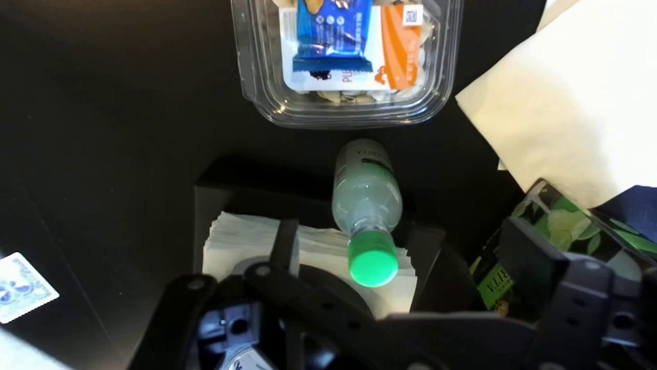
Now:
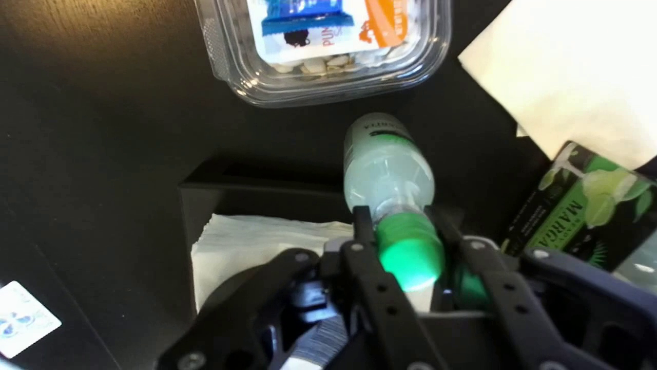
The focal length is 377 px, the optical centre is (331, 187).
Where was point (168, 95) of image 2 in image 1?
[189, 98]
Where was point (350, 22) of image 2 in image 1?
[368, 68]
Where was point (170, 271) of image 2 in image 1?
[170, 257]
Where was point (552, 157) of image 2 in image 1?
[525, 190]
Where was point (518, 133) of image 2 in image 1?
[499, 167]
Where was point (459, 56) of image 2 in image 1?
[456, 96]
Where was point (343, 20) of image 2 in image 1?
[363, 66]
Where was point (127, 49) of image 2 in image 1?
[155, 52]
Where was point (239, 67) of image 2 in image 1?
[266, 90]
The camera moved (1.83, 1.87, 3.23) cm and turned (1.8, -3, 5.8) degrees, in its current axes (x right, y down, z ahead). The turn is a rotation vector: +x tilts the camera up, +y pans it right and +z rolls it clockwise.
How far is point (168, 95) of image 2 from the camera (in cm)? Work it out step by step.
Match in image 1: (189, 98)
Lens distortion: small
Without the rotation = (189, 98) rotated by (-1.8, 3, -5.8) degrees = (204, 125)
Parallax in x = 204 - 168 = 36 px
Pixels from centre = 204 - 331 = -127 px
Depth = (focal length * move right - pixels from centre * move ahead) / parallax = (377 * 1.83 - (-127) * 3.23) / 36 = (689.91 - (-410.21)) / 36 = 1100.12 / 36 = 30.6 cm
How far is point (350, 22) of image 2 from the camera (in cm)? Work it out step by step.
Match in image 1: (368, 68)
Lens distortion: small
Without the rotation = (368, 68) rotated by (-1.8, 3, -5.8) degrees = (376, 76)
Parallax in y = 76 - 22 = 54 px
Pixels from centre = 76 - 187 = -111 px
Depth = (focal length * move down - pixels from centre * move ahead) / parallax = (377 * 1.87 - (-111) * 3.23) / 54 = (704.99 - (-358.53)) / 54 = 1063.52 / 54 = 19.7 cm
